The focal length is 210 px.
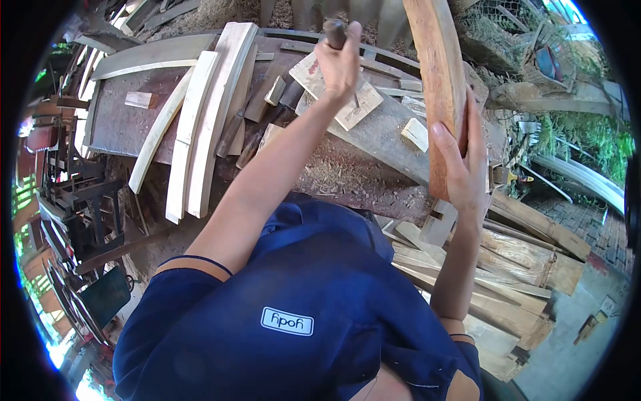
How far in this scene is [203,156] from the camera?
49.7 cm

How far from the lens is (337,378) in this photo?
10.0 cm

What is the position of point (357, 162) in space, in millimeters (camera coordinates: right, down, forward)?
(95, -121, 611)

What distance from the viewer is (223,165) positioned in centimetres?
57.9

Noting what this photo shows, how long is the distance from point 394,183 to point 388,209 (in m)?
0.09

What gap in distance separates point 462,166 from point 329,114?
0.19 metres

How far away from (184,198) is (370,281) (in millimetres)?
637

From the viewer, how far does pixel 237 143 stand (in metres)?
0.54

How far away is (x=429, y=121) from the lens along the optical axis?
0.20 m

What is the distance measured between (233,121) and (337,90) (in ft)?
1.18

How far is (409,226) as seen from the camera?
4.353ft

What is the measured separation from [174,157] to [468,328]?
5.416 ft

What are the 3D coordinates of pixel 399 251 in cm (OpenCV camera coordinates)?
(46.1, 31.2, 122.4)

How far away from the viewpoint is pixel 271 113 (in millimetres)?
537

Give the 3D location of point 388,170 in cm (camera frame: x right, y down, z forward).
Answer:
(19.4, -10.1, 61.9)

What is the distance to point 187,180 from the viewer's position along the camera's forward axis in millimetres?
535

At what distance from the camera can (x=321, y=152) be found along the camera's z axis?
23.46 inches
